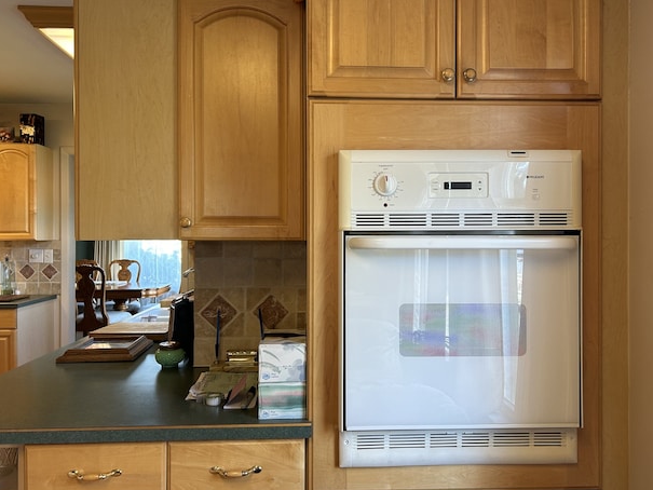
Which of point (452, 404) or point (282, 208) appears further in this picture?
point (282, 208)

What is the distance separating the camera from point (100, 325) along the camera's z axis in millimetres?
5169

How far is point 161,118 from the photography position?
1.72 m

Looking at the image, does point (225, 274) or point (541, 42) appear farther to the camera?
point (225, 274)

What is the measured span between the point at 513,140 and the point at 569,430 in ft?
2.68

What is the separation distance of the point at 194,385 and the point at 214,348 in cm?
41

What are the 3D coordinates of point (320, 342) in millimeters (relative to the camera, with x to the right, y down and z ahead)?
(-18, 269, 1490)

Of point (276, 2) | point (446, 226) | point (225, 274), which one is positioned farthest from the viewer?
point (225, 274)

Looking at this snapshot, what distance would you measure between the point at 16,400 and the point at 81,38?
1.14m

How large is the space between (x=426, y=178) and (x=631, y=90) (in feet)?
2.07

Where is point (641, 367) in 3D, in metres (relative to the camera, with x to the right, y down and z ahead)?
(0.85, 0.33, 1.45)

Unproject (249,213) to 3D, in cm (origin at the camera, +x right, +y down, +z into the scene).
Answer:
(-25, -10, 173)

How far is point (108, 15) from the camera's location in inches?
67.3

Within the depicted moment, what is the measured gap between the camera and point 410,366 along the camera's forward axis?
1444 millimetres

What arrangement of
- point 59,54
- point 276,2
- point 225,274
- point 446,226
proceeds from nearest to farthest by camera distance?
point 446,226
point 276,2
point 225,274
point 59,54

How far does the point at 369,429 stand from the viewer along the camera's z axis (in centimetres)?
144

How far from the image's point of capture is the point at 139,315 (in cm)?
318

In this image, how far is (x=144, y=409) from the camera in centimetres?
156

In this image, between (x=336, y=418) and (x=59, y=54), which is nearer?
(x=336, y=418)

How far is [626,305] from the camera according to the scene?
1.50 metres

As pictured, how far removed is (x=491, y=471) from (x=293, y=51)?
4.58 ft

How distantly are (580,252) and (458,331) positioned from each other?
1.30 ft

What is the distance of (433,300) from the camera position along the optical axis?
56.8 inches
